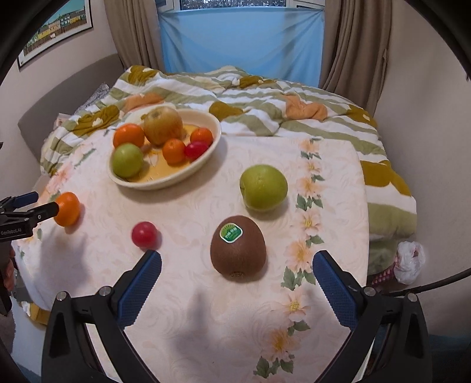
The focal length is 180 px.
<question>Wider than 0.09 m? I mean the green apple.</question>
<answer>No.</answer>
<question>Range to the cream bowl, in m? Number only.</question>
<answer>0.222</answer>
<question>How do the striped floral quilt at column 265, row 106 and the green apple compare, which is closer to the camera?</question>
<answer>green apple</answer>
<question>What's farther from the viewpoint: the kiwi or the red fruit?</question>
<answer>red fruit</answer>
